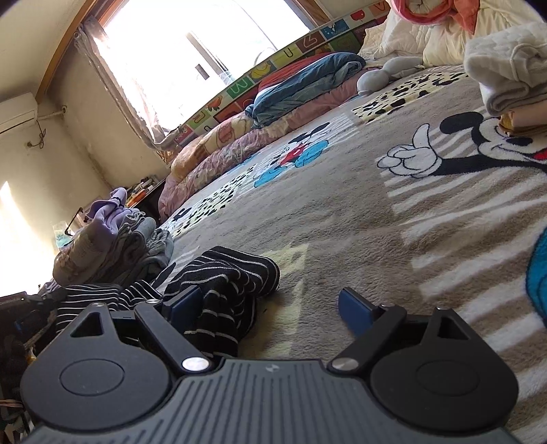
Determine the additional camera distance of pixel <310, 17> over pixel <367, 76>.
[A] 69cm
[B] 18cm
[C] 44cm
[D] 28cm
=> [C] 44cm
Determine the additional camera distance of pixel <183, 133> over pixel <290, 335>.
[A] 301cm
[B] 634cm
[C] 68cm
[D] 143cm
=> [D] 143cm
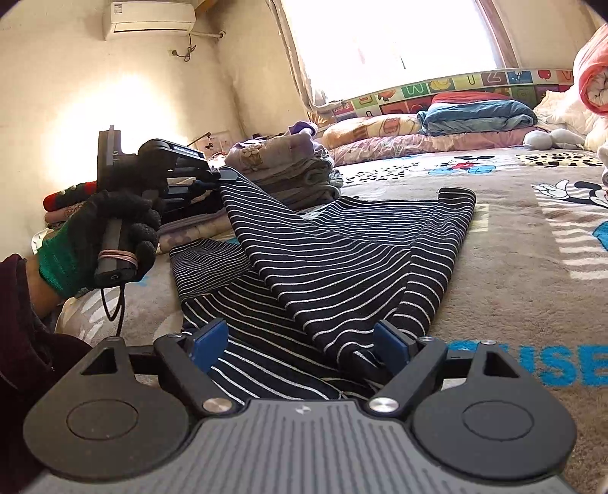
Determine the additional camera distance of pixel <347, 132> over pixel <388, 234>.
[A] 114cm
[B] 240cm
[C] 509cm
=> [A] 114cm
